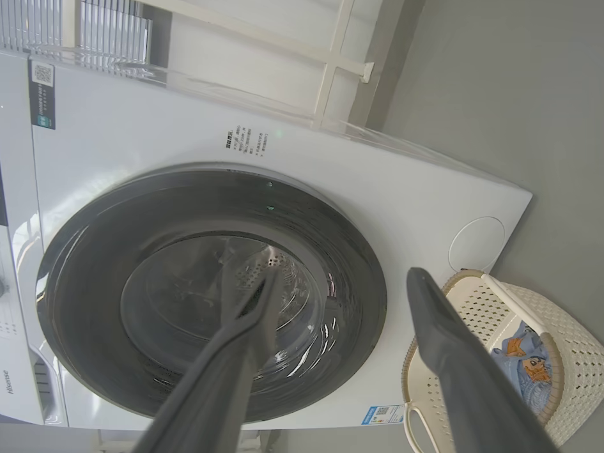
Along the optical axis, the spot at pixel x=317, y=12 lies beyond the spot at pixel x=597, y=416 by 28.4 inches.
Seen from the camera, the spot at pixel x=287, y=22 lies at a depth of 42.0 inches.
The camera is separated from the spot at pixel x=351, y=202 by 16.7 inches.
As far as I can tell, the spot at pixel x=148, y=403 is 19.9 inches from the camera.
The camera is separated from the spot at pixel x=17, y=92 by 12.8 inches.
